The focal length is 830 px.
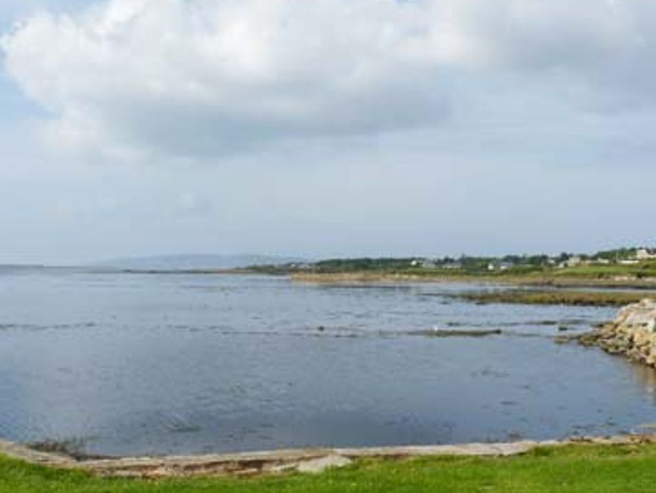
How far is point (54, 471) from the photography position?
12.5 m

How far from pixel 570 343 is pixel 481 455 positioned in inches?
1375

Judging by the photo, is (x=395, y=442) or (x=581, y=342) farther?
(x=581, y=342)

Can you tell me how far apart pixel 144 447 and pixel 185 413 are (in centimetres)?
452

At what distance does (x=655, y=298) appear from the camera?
77.0 metres

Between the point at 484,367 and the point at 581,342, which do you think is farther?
the point at 581,342

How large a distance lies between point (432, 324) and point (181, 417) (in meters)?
38.2

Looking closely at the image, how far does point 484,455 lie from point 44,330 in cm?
4463

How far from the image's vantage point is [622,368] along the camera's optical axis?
36.6 meters

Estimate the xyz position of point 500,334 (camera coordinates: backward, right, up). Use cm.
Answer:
(-5248, 1064, -543)

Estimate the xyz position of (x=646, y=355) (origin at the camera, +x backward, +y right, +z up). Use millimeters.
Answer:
(-38600, 14251, -4892)

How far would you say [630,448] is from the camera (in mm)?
14697

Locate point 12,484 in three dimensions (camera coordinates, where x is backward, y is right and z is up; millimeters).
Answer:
(-11387, -4421, -3331)

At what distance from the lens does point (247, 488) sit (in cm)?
1096

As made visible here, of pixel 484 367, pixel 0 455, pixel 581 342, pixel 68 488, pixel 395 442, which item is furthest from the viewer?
pixel 581 342

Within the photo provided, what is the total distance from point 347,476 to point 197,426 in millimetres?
12262

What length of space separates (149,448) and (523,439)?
9.66 metres

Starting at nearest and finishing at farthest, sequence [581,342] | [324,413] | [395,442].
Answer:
[395,442] < [324,413] < [581,342]

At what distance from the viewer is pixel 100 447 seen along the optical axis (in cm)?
2045

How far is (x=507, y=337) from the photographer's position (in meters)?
50.3

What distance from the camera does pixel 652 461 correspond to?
42.3ft

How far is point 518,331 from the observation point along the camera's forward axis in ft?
179

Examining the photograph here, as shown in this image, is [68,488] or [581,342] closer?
[68,488]
